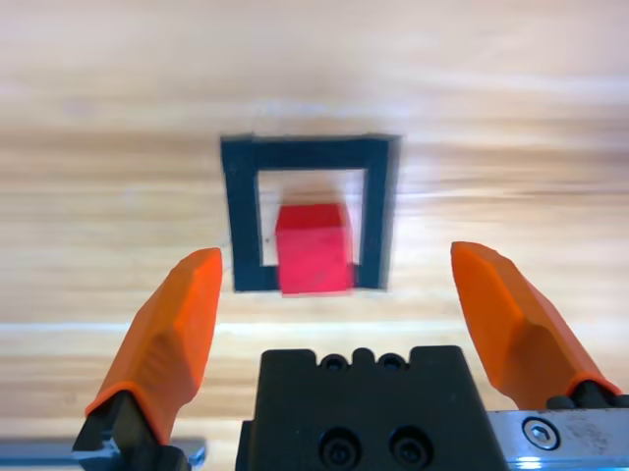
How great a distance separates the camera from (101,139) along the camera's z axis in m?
0.220

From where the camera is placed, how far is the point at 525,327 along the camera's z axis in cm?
9.6

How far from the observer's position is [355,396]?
0.229ft

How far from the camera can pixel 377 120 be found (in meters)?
0.216

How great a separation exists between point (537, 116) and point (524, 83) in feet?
0.066

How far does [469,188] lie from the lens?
0.232 m

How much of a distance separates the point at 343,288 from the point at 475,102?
0.413 ft

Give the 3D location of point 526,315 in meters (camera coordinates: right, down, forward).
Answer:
(0.054, 0.019, 0.097)

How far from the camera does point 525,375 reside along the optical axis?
3.88 inches

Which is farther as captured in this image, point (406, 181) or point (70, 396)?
point (70, 396)

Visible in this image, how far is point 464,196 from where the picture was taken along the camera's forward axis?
234 mm

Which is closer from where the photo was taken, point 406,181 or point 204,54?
point 204,54

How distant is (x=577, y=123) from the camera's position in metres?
0.217

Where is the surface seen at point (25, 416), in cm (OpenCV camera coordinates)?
(-23.1, 14.3, 30.7)

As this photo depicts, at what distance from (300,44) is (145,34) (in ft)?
0.263

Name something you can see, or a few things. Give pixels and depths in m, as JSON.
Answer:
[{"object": "rectangle", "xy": [244, 216], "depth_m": 0.239}, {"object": "red cube", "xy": [313, 247], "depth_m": 0.200}]

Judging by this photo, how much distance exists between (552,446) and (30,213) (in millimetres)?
281
